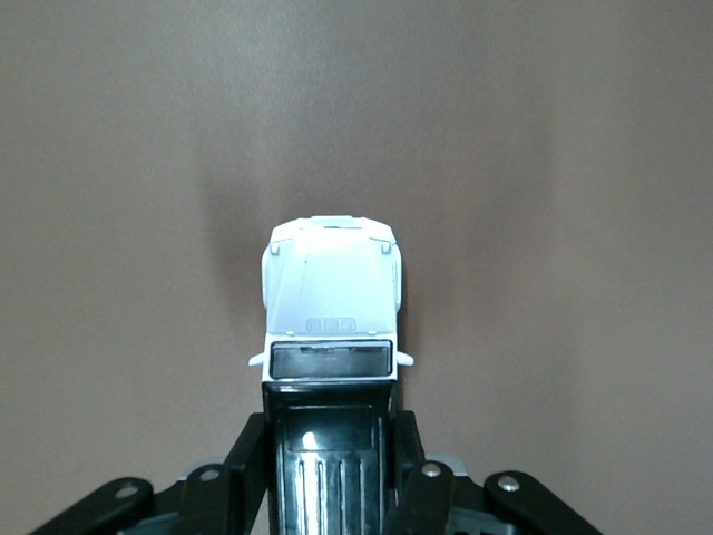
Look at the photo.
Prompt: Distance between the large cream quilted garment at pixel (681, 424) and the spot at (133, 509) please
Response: I can't find the large cream quilted garment in this picture.

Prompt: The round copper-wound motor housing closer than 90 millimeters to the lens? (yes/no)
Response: No round copper-wound motor housing in view, so I can't say.

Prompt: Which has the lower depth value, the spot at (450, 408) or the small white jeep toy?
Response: the small white jeep toy

